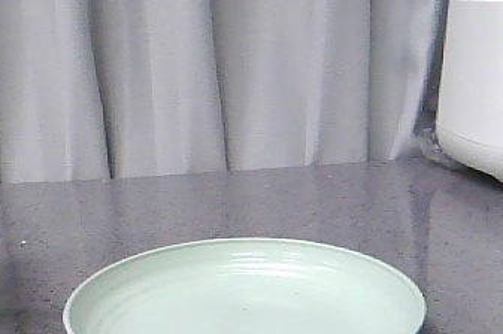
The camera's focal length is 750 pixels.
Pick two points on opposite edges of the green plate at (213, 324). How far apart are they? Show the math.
Real size: about 18.5 cm
Edges: (63, 324), (424, 324)
Apparent size = 424 - 63 = 361 px
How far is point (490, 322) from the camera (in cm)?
43.4
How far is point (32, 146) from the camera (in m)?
0.816
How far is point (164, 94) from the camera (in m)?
0.794
